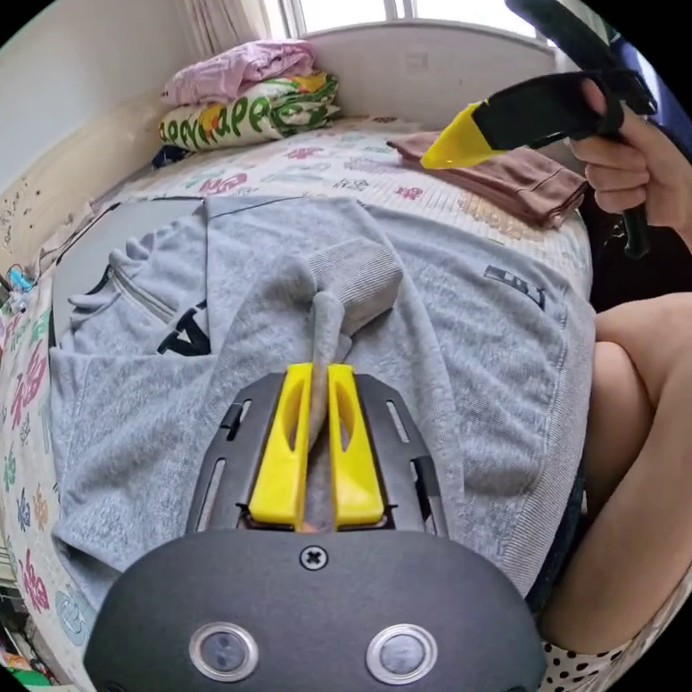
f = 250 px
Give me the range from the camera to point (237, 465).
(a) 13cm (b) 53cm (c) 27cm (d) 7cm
d
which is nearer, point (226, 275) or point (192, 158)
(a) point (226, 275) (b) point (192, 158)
a
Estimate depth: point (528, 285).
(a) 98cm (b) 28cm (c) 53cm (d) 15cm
b
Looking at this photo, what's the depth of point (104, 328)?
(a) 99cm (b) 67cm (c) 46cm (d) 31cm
d
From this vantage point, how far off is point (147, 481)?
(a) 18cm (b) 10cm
a
